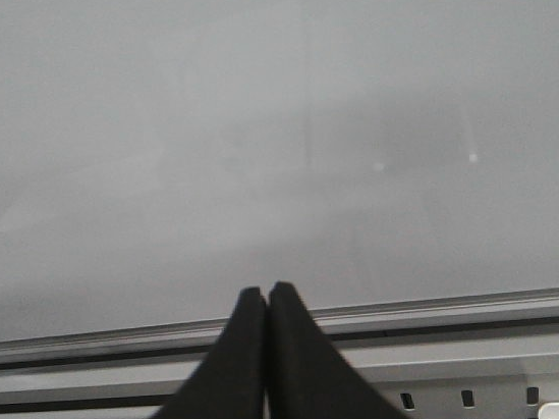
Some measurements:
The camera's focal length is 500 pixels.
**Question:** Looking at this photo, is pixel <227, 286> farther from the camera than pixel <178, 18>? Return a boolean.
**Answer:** true

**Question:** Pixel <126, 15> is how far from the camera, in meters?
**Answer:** 0.193

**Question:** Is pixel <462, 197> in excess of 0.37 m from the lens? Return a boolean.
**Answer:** false

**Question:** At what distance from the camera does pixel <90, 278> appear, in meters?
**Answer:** 0.304

